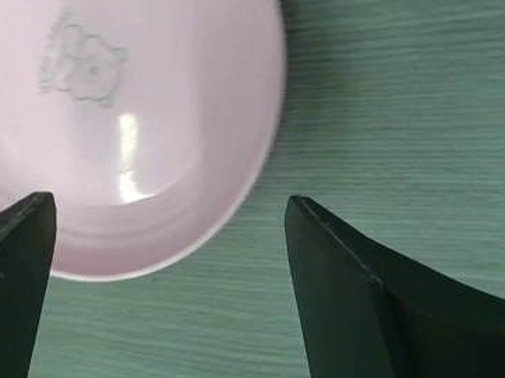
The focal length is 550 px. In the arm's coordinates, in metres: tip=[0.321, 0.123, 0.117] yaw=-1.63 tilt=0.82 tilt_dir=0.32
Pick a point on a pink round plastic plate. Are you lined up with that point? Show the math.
Pink round plastic plate: pixel (89, 53)
Spot straight below the gripper: (246, 157)
Offset right in the image: about -0.081 m
Offset up in the image: about 0.043 m
Image right, in the arm's axes = (cos(yaw), sin(yaw)) = (cos(-1.63), sin(-1.63)) = (-0.059, -0.998)
Image up, in the arm's axes = (-sin(yaw), cos(yaw)) = (0.998, -0.059)
Move = offset right * image right + offset up * image up = -0.081 * (-0.059, -0.998) + 0.043 * (0.998, -0.059) = (0.048, 0.078) m
Goal = tip + move = (0.321, 0.123) + (0.048, 0.078) = (0.369, 0.201) m
Length of the move = sqrt(0.048^2 + 0.078^2) = 0.092 m
Lined up (within 0.02 m)? 0.092 >= 0.02, so no
